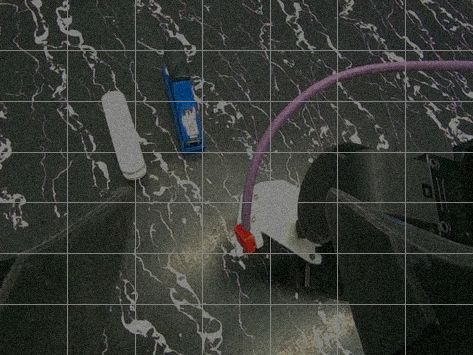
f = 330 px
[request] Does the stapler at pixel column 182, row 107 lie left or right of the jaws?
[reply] Looks like left.
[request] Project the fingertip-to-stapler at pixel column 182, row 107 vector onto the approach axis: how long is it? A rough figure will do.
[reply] Still 23cm.
